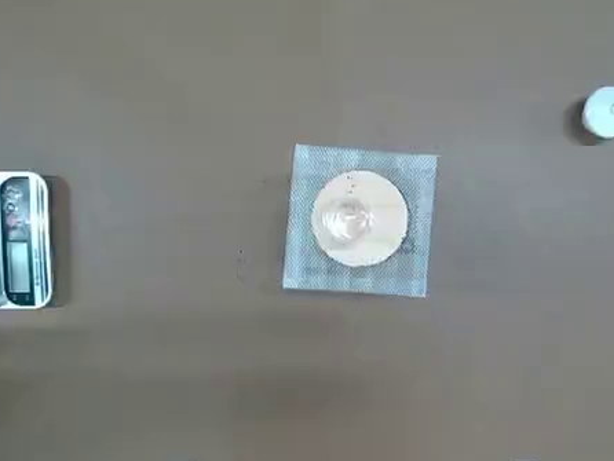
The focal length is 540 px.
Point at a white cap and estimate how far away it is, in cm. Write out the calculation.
Position in the image: (609, 112)
Endpoints: (608, 87), (608, 138)
Apparent size = 138 - 87 = 51 px
Actual size ~ 5.1 cm
Depth = focal length * actual size / apparent size = 540 * 5.1 / 51 = 54.0 cm
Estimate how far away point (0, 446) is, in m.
0.611
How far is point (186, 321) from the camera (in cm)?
60.1
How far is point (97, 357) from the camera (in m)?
0.604
